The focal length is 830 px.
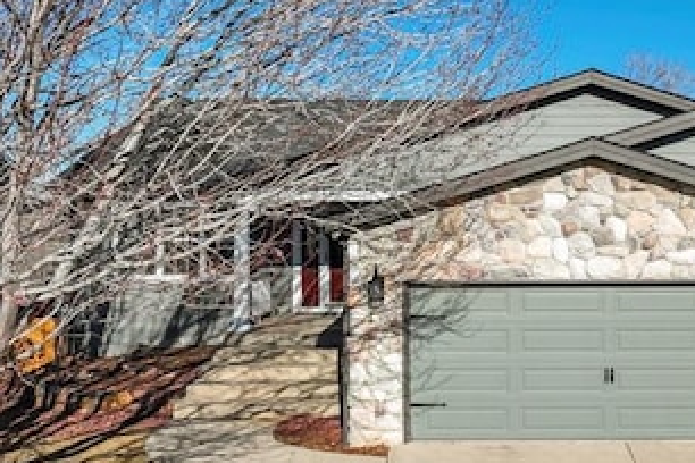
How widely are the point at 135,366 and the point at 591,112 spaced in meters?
8.69

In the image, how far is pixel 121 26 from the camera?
662cm

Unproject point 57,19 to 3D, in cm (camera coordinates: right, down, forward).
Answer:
(-198, -148, 623)

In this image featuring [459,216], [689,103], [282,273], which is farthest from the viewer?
[282,273]

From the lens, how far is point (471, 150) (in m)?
11.7

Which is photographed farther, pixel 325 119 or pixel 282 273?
pixel 282 273

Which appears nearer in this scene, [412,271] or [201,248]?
[201,248]

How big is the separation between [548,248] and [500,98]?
6.87 feet

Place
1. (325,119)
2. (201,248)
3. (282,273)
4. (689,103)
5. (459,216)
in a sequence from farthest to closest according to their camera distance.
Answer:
(282,273) > (689,103) > (459,216) > (325,119) > (201,248)

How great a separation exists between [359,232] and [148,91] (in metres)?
3.73

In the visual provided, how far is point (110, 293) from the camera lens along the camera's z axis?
22.6 feet

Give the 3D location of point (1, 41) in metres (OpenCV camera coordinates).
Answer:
(-2.25, -1.25, 5.94)

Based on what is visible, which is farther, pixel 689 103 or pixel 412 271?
pixel 689 103

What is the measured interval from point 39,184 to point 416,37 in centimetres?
358

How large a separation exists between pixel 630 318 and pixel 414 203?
2.96m

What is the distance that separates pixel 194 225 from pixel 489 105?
5.00m

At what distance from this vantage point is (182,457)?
31.3 ft

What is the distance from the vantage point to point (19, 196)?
568 cm

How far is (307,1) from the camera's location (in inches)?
271

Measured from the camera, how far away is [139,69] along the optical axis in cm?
657

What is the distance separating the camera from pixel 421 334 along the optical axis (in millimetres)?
9951

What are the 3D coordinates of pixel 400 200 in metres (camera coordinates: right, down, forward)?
(0.63, -0.35, 9.51)

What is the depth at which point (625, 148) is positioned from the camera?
9404 mm
